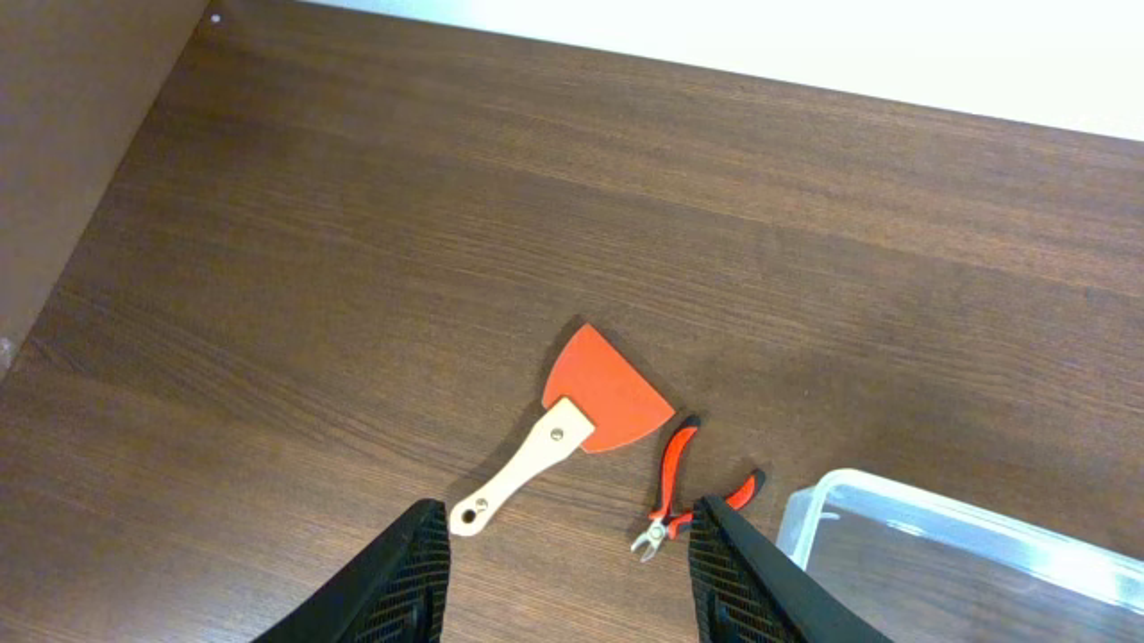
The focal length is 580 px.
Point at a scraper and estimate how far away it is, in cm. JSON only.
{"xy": [605, 408], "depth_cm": 45.1}
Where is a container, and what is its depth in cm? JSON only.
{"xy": [939, 568], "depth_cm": 41.1}
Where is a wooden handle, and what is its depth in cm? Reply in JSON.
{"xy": [562, 429], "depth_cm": 44.4}
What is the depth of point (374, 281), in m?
0.507
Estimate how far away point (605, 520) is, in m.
0.436
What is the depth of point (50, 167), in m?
0.503
